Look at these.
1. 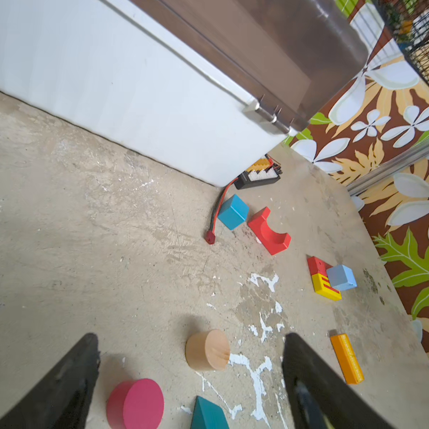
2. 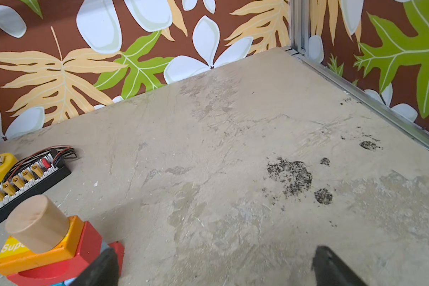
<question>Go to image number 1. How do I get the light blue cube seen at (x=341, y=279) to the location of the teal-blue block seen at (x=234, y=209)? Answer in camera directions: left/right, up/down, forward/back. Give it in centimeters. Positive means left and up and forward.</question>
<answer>[19, 11, -8]</answer>
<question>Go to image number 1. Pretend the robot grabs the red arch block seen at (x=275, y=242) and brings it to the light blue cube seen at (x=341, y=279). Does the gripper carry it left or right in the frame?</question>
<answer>right</answer>
